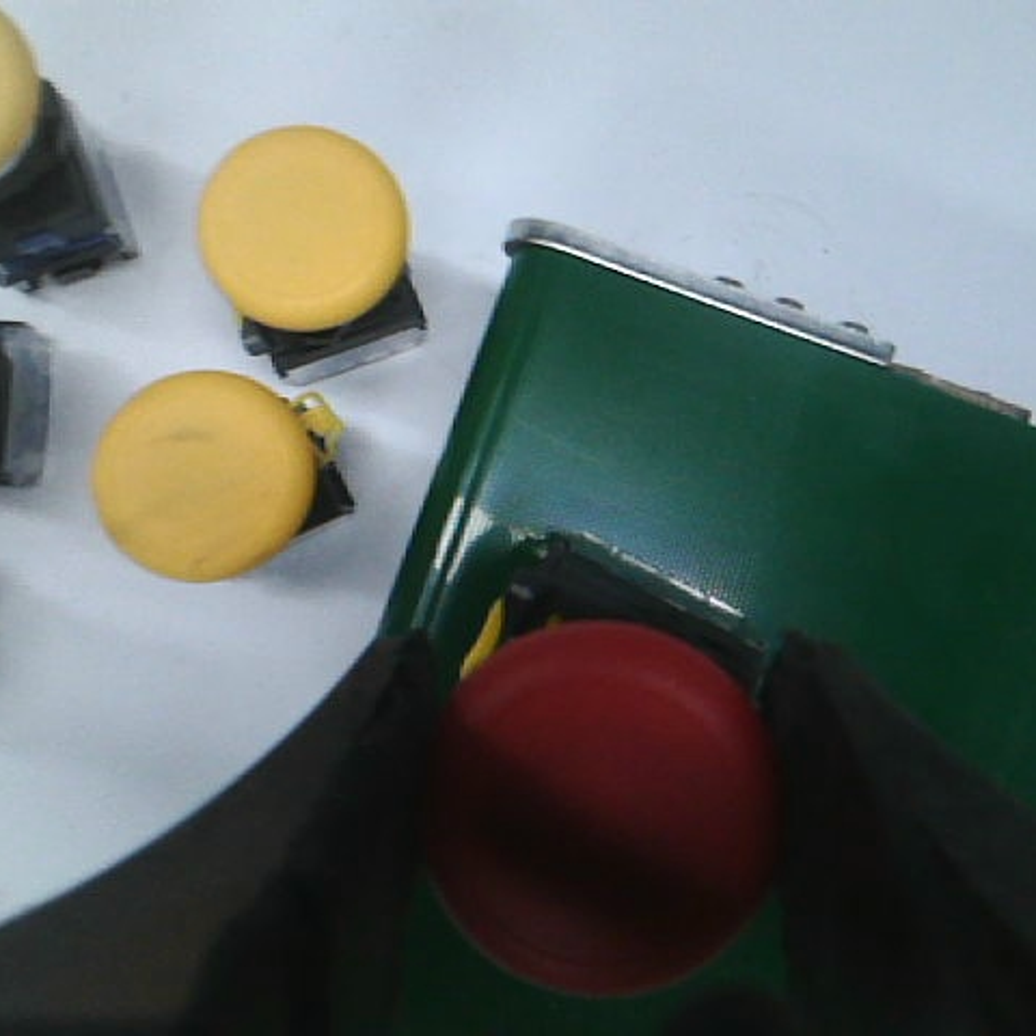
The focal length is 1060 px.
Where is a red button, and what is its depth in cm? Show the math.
Position in the image: (603, 832)
Endpoints: (590, 994), (620, 622)
Size in pixels = sqrt((620 - 590)^2 + (994 - 622)^2) = 373 px
Real size ≈ 3.9 cm
Depth = focal length * real size / size in pixels = 1060 * 3.9 / 373 = 11.1 cm
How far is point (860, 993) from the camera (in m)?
0.09
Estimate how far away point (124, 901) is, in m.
0.07
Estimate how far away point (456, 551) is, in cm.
20.2
